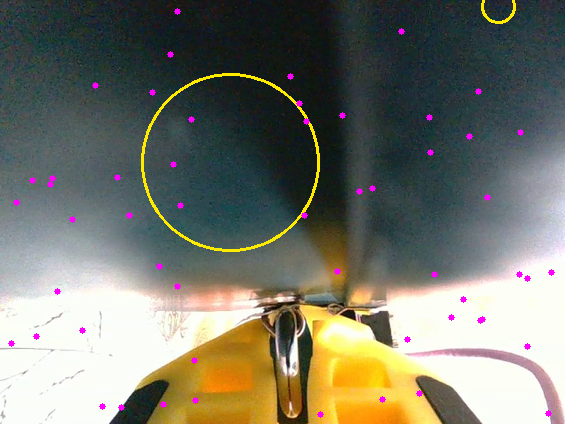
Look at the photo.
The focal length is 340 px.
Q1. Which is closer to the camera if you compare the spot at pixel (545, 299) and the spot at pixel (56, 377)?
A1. spot at pixel (56, 377)

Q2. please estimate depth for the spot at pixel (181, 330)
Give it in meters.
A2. 0.178

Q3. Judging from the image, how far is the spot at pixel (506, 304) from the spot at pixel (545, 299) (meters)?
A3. 0.058

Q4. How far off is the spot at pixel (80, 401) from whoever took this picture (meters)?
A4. 0.111

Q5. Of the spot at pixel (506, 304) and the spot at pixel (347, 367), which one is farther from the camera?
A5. spot at pixel (506, 304)

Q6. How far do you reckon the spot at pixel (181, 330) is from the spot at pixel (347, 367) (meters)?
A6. 0.129

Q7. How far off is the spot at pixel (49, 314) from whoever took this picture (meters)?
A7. 0.096

